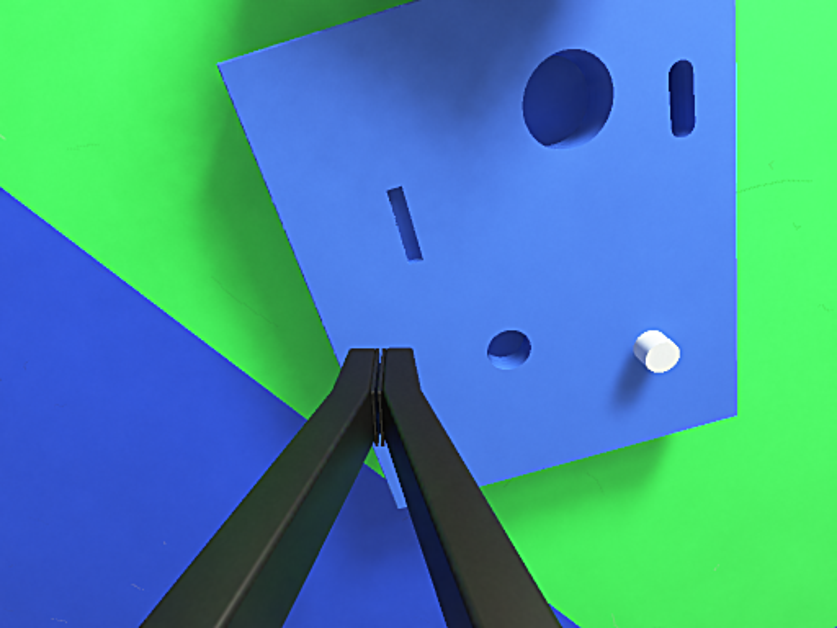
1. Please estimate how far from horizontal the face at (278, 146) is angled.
Approximately 0°.
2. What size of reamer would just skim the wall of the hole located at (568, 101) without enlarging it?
Approximately 1 inch.
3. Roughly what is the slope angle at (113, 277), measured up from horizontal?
Approximately 2°.
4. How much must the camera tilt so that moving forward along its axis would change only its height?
Approximately 24°.
